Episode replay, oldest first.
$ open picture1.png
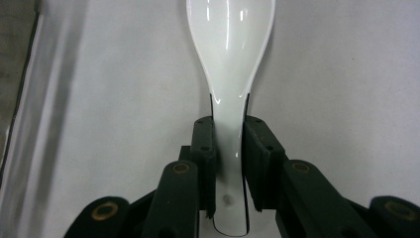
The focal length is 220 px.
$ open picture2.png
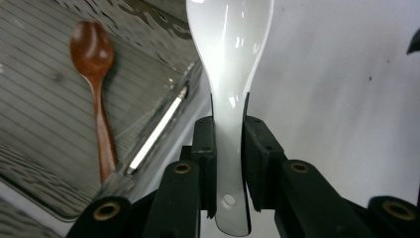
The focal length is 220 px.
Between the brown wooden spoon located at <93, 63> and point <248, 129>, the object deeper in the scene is the brown wooden spoon located at <93, 63>.
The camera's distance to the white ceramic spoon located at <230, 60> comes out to 9 cm.
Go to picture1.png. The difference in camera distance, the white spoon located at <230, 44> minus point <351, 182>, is -2 cm.
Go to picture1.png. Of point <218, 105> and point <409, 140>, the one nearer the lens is point <218, 105>.
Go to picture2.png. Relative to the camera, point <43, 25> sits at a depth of 24 cm.
